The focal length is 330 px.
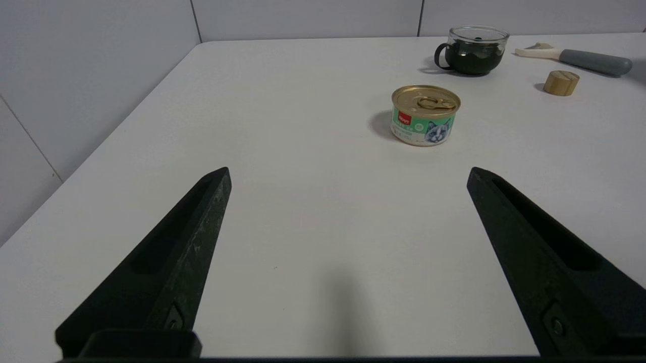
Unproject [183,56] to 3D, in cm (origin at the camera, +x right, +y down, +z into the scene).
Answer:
(-23.0, -20.7, 54.7)

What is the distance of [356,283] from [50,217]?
25.8 cm

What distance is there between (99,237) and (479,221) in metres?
0.297

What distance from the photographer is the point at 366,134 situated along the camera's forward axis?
1.148 ft

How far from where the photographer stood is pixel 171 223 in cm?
8.7

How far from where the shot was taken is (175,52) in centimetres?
52.3

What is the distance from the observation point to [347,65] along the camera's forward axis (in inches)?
19.48

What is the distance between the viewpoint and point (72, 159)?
1.080ft

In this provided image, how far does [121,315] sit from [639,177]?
39.3 cm

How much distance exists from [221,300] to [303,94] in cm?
29.0

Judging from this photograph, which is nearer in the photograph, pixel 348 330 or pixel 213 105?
pixel 348 330

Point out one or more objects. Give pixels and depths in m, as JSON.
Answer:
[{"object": "bare white table", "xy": [282, 152], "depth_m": 0.332}]

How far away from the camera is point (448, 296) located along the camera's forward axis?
206mm

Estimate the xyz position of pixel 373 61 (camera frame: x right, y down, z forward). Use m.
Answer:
(0.083, -0.181, 0.502)

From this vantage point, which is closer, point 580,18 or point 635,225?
point 635,225

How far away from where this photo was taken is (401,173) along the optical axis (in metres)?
0.300

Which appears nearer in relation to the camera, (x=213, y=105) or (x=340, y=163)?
(x=340, y=163)

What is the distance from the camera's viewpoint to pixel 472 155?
31.7 cm
